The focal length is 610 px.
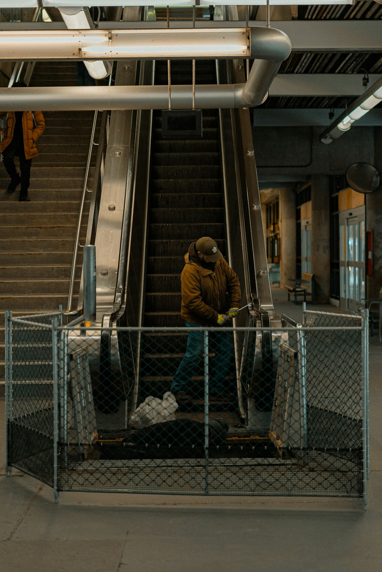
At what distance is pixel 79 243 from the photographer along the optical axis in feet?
27.1

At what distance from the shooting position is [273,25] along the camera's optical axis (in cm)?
822

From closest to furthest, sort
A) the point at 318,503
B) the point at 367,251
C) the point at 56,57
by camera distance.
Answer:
the point at 318,503, the point at 56,57, the point at 367,251

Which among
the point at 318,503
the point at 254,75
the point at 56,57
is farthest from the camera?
the point at 254,75

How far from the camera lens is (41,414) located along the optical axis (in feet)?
16.5

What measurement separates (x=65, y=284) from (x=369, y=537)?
5.31 m

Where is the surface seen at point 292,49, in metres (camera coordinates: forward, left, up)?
(8.30, -1.38, 3.22)

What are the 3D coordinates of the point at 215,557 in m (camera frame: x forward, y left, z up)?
(3.30, -0.13, -1.47)

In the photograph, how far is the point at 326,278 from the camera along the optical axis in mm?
17906

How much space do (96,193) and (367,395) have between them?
5.02 meters

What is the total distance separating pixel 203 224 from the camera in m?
8.32

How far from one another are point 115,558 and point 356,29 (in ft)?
24.8

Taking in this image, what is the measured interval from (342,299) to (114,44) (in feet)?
42.4

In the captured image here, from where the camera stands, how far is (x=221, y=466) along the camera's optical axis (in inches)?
165

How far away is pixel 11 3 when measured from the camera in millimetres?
5055

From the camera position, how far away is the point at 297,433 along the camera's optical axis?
4730 mm

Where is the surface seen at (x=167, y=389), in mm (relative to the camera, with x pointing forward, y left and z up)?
(6602, 258, -1125)

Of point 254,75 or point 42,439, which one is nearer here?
point 42,439

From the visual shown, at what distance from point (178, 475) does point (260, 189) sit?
23989 millimetres

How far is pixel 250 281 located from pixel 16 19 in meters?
8.07

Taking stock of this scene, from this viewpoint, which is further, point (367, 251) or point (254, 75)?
point (367, 251)

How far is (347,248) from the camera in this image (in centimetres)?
1631

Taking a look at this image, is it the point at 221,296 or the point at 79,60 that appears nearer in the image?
the point at 79,60
